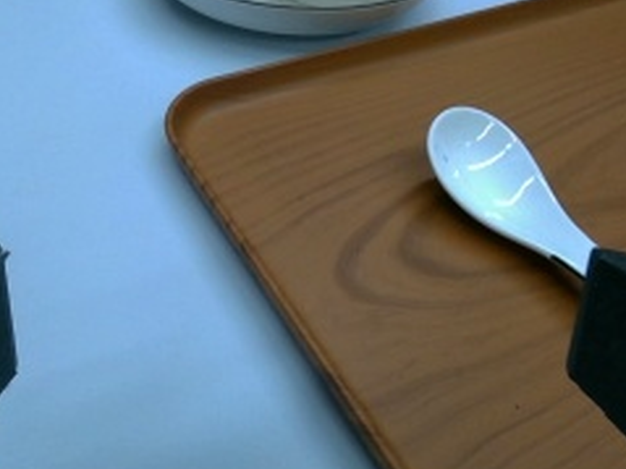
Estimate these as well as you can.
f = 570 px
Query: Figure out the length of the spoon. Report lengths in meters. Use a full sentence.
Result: Physically, the spoon is about 0.078 metres in length.
